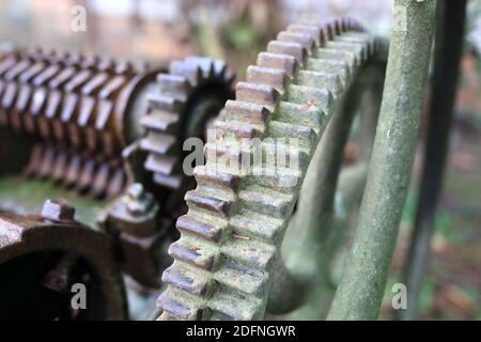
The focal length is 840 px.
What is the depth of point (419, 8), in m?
0.690
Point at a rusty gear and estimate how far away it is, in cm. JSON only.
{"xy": [265, 199], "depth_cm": 68.3}
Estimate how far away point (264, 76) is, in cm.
74.0
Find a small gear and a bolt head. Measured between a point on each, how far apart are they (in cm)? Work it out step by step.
Small gear: at (182, 113), depth ≈ 89.8 cm
Bolt head: at (57, 212), depth ≈ 76.9 cm
Offset in the image plane ≈ 14.5 cm
Depth offset = 89.8 − 76.9 = 12.9 cm
Straight-line distance = √(offset in the image plane² + depth offset²) = √(14.5² + 12.9²) = 19.4 cm
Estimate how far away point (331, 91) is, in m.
0.737
